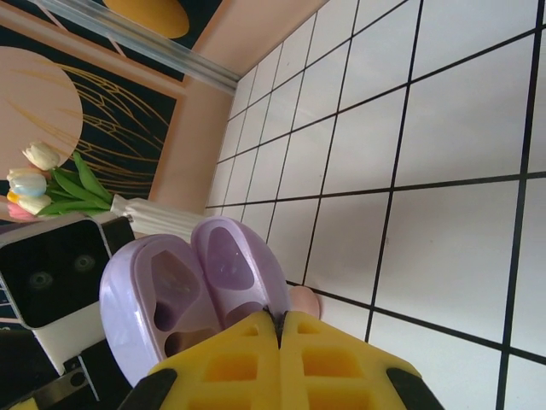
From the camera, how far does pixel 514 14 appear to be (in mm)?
233

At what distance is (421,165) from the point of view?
0.266 m

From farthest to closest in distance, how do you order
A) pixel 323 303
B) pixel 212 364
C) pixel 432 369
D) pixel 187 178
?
pixel 187 178
pixel 323 303
pixel 432 369
pixel 212 364

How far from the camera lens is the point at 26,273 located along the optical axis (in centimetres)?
14.1

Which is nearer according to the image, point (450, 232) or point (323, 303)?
point (450, 232)

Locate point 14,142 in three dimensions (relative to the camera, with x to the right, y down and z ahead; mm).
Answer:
(-493, -126, 636)

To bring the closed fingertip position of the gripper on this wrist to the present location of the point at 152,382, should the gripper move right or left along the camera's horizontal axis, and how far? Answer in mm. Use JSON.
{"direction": "left", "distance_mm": 23}

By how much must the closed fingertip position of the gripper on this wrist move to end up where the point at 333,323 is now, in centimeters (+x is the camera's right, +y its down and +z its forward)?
(5.3, 6.9, 21.1)

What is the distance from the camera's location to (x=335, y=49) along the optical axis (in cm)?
43.1

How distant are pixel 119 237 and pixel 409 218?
0.208 meters

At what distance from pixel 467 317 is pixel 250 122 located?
1.666 ft

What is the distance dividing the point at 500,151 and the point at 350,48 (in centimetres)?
24.7

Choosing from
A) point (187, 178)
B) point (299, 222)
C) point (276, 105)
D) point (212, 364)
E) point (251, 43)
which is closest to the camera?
point (212, 364)

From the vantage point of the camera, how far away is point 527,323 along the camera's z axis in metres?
0.179

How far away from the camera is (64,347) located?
0.516 feet

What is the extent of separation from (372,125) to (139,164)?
1.869ft

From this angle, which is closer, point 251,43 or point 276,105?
point 276,105

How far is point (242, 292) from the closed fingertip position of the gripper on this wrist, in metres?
0.015

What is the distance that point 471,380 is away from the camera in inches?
7.68

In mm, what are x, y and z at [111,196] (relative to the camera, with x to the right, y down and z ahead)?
(-278, -21, 578)

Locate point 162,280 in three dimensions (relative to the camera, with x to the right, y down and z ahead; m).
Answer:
(-0.029, 0.019, 0.087)

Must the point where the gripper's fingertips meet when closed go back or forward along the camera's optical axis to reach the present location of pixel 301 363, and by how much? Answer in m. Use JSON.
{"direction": "back", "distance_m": 0.028}

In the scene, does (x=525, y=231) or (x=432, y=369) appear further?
(x=432, y=369)

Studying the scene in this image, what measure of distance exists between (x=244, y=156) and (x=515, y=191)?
46.1cm

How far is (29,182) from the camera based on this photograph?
1.601ft

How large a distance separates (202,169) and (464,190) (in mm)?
643

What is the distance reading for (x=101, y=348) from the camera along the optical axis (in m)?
0.158
